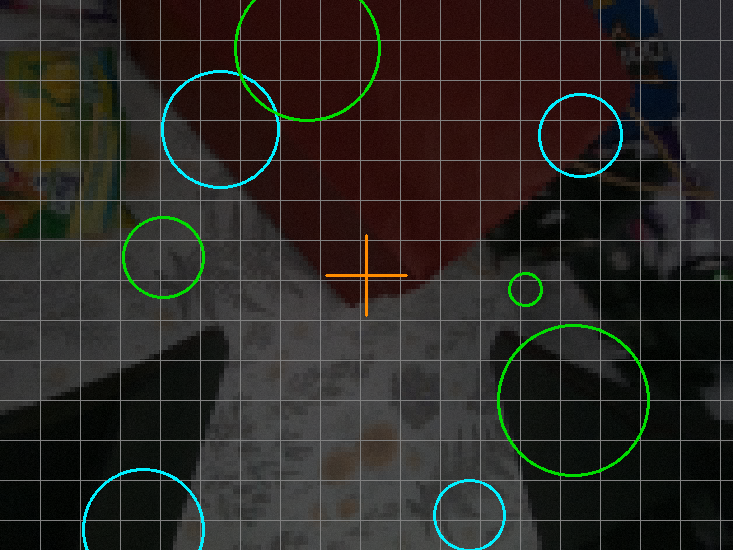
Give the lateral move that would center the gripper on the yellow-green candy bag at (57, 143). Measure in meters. 0.200 m left
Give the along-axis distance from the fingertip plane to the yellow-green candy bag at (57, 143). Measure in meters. 0.174 m
